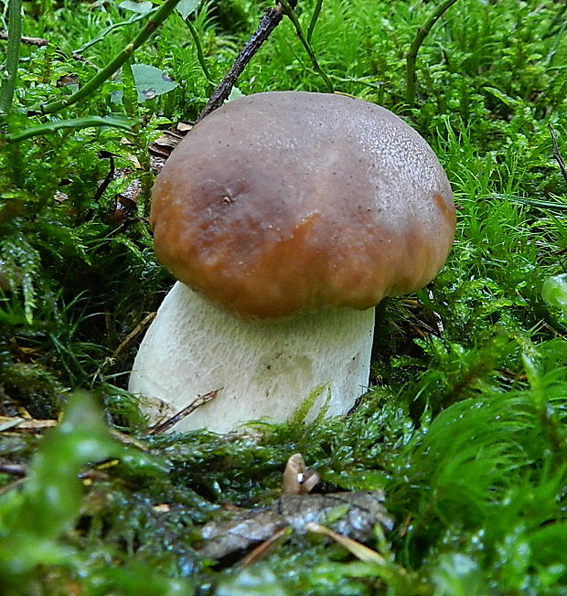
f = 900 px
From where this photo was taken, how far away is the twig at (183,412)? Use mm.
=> I'd estimate 228 millimetres.
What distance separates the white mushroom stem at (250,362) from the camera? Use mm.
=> Around 230 millimetres.
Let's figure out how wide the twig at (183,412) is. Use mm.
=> It's about 2 millimetres across.
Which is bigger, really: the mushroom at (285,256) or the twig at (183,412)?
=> Larger one: the mushroom.
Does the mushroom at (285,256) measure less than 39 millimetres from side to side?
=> no
